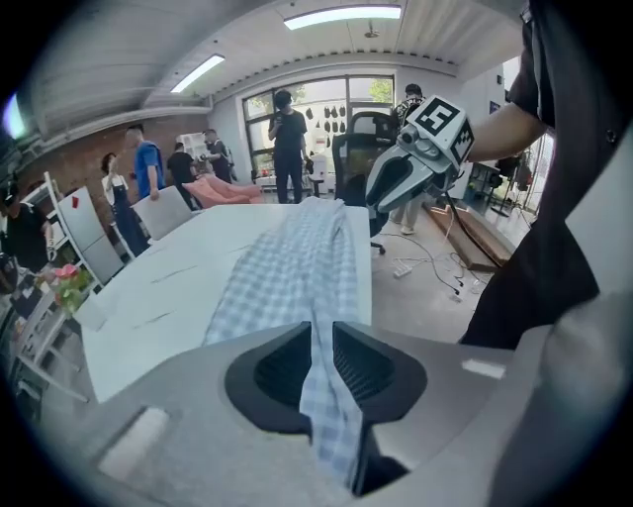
> Tell me the distance between the surface at (340, 212) and the surface at (245, 178). I need it in centimeters. Round it.
420
> Is the surface at (269, 177) in front of the surface at (340, 212), as seen from the camera?
no
> How big is the depth gap between the surface at (245, 257) and the surface at (209, 306)? I need it in centimeters. Round it.
7
